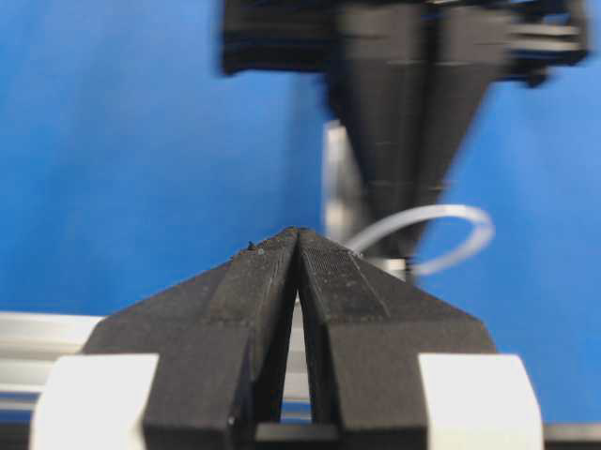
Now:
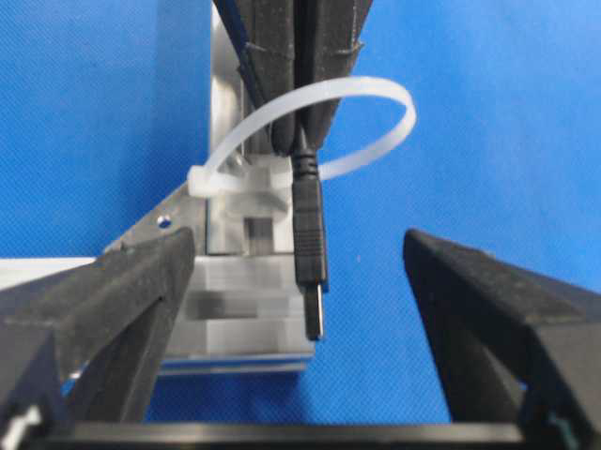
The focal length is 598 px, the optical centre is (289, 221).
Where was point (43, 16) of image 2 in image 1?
[200, 152]
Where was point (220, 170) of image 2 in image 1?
hidden
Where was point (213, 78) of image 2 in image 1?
[330, 202]
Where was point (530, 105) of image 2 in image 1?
[570, 232]
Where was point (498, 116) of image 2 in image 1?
[544, 240]
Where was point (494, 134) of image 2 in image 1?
[542, 253]
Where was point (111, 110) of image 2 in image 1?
[248, 222]
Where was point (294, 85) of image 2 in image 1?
[398, 209]
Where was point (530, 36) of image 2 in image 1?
[569, 179]
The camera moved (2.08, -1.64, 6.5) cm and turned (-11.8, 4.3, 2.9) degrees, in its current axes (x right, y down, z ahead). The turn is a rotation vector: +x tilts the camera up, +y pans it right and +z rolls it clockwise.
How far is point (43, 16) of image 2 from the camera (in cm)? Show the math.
In image 1: (200, 152)
Lens distortion: small
Corrected for the turn = (200, 152) rotated by (11.8, -4.3, -2.9) degrees = (141, 26)
Disparity in x = 141 - 43 = 98 px
Pixels from centre = 141 - 289 = -148 px
Depth = (focal length * move right - pixels from centre * move ahead) / disparity = (598 * 2.08 - (-148) * 6.5) / 98 = (1243.84 - (-962)) / 98 = 2205.84 / 98 = 22.5 cm
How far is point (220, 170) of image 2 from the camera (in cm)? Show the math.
In image 1: hidden, so can't triangulate
Depth ~ 16.3 cm
